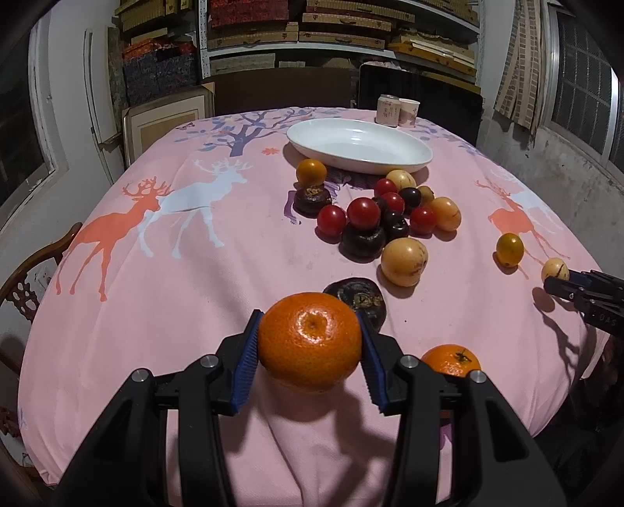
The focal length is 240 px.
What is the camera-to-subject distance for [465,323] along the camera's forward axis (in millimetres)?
163

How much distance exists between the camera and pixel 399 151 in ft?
1.350

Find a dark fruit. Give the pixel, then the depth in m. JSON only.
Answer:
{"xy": [356, 298], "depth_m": 0.162}

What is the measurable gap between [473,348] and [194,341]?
210 millimetres

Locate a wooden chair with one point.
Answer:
(23, 267)

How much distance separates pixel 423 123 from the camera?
64.4cm

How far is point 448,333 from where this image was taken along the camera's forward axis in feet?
0.518

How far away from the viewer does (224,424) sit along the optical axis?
0.109 m

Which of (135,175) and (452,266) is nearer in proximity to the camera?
(452,266)

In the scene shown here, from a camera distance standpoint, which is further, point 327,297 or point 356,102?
point 356,102

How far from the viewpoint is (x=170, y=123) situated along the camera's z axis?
1114mm

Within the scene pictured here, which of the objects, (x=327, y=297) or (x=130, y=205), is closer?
(x=327, y=297)

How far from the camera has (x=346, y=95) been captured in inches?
48.61

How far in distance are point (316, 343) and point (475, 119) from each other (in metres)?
2.014

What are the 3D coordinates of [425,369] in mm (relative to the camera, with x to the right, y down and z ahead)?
(39, 38, 68)

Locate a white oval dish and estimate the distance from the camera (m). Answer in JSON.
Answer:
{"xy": [358, 144], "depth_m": 0.421}

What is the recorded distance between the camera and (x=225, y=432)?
105 mm

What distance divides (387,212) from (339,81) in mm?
1407

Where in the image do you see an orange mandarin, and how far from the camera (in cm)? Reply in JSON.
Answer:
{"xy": [310, 340], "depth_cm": 8.8}

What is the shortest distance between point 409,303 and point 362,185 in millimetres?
189

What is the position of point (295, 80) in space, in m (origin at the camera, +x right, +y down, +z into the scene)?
(-0.078, -1.053, 1.149)
